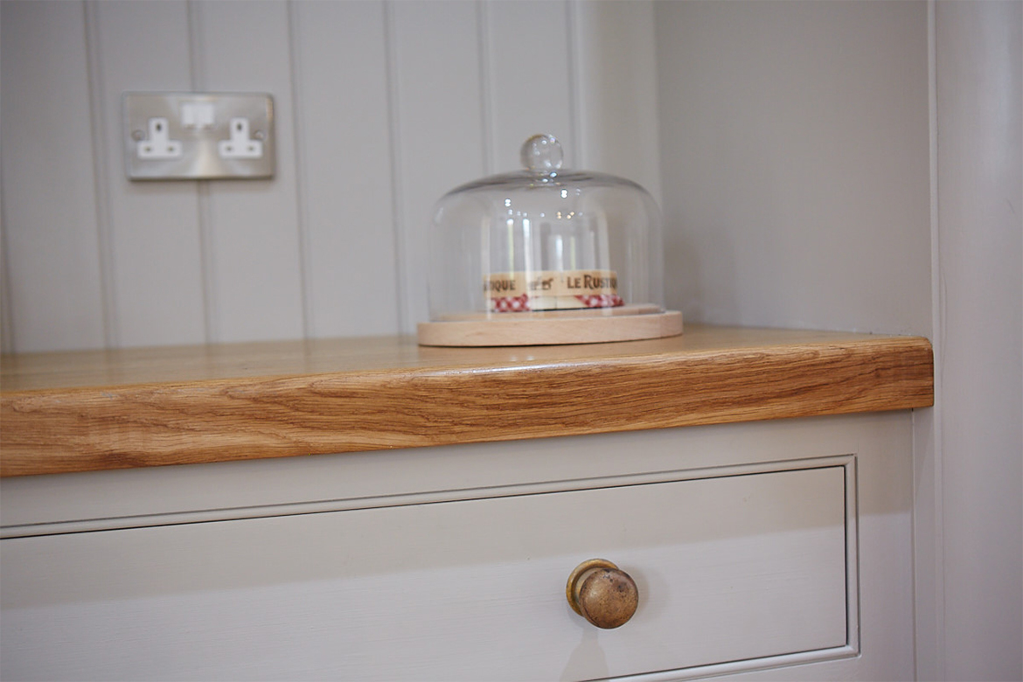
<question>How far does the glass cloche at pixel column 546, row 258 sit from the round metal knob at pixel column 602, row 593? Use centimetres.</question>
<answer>40 cm</answer>
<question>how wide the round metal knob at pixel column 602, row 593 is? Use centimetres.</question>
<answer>4 cm</answer>
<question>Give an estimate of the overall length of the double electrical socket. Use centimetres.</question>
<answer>15 cm</answer>
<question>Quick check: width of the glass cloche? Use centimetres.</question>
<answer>19 cm</answer>
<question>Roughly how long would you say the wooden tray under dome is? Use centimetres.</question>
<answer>21 cm</answer>
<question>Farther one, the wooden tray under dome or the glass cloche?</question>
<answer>The glass cloche</answer>
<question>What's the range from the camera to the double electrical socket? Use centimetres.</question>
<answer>101 cm</answer>
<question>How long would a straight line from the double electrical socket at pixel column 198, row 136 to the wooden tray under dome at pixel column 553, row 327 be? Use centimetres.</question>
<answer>45 cm</answer>
